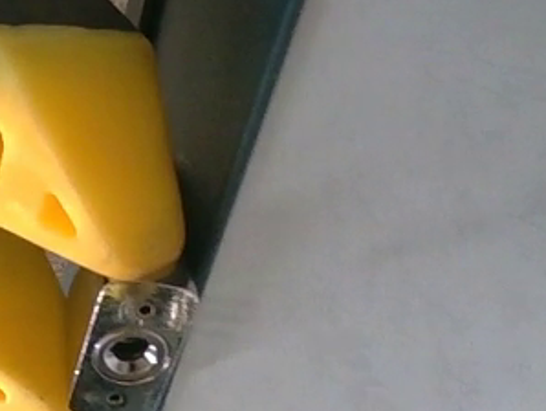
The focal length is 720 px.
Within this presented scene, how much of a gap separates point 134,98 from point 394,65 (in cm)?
3.7

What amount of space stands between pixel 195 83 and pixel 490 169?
0.158 ft

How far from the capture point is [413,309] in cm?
13.1

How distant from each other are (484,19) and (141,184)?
2.04 inches

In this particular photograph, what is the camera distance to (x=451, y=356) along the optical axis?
14.1cm

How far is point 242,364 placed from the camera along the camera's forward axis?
0.125m

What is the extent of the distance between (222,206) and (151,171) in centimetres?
1.2

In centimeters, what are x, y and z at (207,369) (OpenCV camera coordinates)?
(-1.1, 2.9, 12.3)

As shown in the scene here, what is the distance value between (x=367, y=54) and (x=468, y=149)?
2.5 cm

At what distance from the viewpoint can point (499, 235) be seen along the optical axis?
0.128 metres

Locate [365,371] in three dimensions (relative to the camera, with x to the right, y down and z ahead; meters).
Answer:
(0.017, 0.031, 0.136)

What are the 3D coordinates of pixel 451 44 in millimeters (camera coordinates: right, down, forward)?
(24, -22, 107)

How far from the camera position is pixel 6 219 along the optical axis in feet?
0.308

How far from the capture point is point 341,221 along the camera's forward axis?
11.5 cm

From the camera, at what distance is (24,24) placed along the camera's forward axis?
9.3 cm

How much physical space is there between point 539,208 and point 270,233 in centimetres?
4.8

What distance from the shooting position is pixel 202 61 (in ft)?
0.378

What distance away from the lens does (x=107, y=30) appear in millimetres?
107
